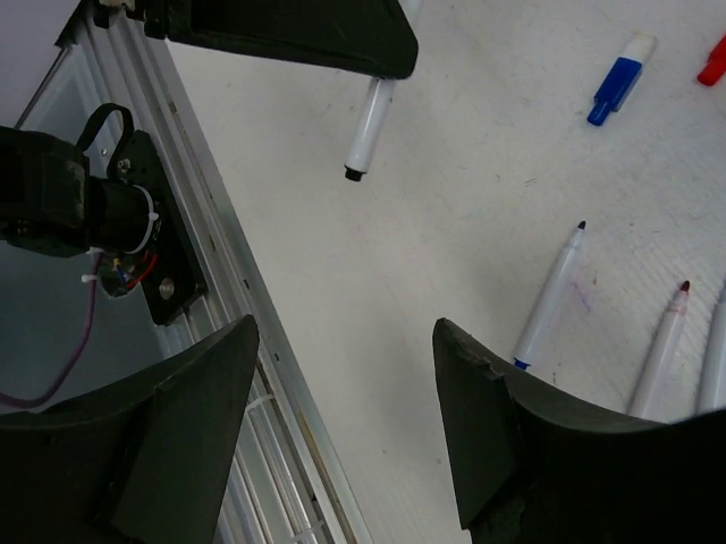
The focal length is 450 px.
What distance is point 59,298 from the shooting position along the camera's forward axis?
1.724 feet

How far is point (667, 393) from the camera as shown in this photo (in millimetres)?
217

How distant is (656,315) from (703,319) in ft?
0.063

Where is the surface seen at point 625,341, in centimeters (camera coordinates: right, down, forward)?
(13.5, 3.3, 22.7)

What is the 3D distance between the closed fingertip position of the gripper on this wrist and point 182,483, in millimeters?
72

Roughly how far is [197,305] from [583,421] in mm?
381

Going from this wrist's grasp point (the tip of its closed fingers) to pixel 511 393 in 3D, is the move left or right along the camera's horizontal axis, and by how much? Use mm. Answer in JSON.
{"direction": "right", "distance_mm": 35}

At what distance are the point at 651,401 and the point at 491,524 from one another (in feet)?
0.586

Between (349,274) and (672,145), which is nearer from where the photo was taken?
(672,145)

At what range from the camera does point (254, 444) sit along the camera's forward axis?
1.160ft

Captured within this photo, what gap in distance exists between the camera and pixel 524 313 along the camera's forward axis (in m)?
0.254

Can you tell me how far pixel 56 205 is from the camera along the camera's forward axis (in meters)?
0.319

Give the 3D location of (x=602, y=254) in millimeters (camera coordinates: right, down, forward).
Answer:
(128, -13, 236)

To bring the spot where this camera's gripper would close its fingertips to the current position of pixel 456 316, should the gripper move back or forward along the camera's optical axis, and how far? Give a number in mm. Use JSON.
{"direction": "forward", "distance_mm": 125}

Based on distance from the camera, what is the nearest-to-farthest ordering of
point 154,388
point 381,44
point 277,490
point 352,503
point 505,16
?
point 154,388
point 381,44
point 505,16
point 352,503
point 277,490

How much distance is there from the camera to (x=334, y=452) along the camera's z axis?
31.2cm

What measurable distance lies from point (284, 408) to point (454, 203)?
0.658ft

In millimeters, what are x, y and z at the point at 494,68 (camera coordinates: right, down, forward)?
(81, -131, 274)

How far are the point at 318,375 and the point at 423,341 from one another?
8.7 cm

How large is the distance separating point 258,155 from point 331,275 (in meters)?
0.130

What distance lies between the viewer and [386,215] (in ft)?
1.001

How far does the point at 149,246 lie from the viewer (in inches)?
16.45

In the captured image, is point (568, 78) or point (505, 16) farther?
point (505, 16)

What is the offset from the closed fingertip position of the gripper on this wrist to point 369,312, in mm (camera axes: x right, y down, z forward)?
(10, 6, 157)

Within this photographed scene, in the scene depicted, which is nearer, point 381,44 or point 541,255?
point 381,44

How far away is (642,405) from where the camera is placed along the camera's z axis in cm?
22.1

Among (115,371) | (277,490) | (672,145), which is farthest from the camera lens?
(115,371)
